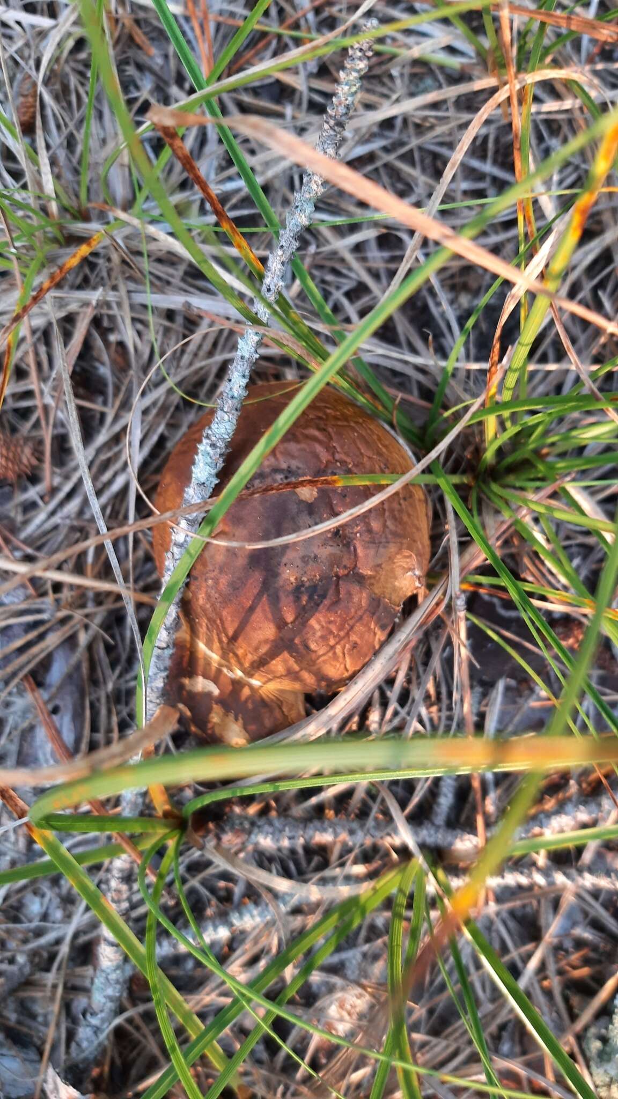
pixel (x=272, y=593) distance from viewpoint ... 219mm
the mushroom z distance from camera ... 219mm
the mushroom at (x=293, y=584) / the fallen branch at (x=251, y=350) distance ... 64mm
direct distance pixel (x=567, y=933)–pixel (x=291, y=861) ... 104mm
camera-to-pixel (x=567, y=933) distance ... 289mm
